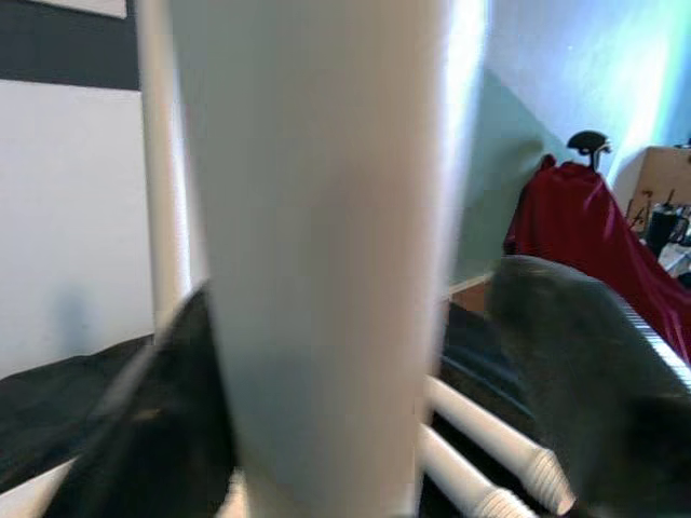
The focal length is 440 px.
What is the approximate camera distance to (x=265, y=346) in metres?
0.061

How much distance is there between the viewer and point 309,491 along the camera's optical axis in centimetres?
6.8

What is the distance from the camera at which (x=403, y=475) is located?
0.074 m

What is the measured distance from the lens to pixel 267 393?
62mm

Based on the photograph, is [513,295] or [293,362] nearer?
[293,362]

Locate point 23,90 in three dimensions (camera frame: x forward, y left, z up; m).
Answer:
(0.472, 0.363, 0.191)

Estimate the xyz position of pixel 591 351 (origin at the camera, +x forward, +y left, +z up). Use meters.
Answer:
(0.066, -0.036, -0.013)

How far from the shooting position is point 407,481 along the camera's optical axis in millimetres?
77

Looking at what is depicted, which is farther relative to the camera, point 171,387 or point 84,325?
point 84,325

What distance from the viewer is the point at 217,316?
6.6cm

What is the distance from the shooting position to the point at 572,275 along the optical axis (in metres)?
0.079

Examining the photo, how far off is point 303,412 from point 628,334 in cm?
4.9

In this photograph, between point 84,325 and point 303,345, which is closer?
point 303,345

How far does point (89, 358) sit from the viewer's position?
60.2 cm

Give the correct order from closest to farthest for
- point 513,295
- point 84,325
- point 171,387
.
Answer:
point 171,387 → point 513,295 → point 84,325

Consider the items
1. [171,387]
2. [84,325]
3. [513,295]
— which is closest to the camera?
[171,387]

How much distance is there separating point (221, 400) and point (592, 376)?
0.055 meters

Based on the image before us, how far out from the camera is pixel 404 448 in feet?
0.232

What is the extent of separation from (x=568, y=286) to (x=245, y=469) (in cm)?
6.3

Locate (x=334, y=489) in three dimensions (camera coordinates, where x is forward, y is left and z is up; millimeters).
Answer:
(68, 3, -36)

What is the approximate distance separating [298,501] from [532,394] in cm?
4.5

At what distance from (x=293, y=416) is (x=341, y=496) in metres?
0.018
